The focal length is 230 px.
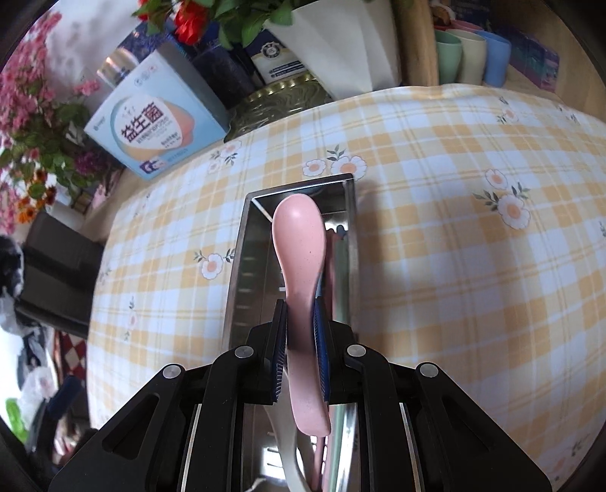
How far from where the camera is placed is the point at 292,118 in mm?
301

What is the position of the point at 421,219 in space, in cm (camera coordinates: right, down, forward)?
(10.4, -2.7, 17.8)

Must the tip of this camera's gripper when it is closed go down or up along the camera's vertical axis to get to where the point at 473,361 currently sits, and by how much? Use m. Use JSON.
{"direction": "down", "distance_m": 0.042}

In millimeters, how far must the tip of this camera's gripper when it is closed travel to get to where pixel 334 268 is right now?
50

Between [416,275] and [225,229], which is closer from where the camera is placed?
[416,275]

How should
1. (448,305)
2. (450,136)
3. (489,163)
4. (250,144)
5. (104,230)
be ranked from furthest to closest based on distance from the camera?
(104,230) → (250,144) → (450,136) → (489,163) → (448,305)

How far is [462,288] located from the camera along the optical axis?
0.472 ft

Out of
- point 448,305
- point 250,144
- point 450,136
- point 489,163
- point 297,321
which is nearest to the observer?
point 297,321

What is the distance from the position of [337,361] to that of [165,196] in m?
0.394

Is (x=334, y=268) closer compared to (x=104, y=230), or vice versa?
(x=334, y=268)

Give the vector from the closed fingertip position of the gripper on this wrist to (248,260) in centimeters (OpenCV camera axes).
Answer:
(-4.3, -2.9, 5.9)

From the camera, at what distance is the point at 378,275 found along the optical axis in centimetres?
17.5

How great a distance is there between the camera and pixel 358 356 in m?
0.071

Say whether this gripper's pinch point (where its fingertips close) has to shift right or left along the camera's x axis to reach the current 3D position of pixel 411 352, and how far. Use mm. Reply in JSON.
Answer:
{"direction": "right", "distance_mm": 79}

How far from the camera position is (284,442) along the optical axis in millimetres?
129

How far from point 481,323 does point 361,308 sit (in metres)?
0.096

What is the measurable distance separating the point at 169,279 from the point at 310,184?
0.208m

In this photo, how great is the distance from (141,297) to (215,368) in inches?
11.39

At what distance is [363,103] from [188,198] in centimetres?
28.1

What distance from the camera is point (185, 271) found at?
25.5 centimetres

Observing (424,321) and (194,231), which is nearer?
(424,321)

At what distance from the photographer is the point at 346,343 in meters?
0.082

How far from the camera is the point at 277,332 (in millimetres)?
91

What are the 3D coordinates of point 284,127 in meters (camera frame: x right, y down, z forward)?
(-0.020, -0.175, 0.298)

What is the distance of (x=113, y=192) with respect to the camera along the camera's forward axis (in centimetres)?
61.7

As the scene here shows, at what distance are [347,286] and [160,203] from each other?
0.356 meters

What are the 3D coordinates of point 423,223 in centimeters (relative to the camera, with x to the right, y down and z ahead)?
(10.5, -2.4, 17.6)
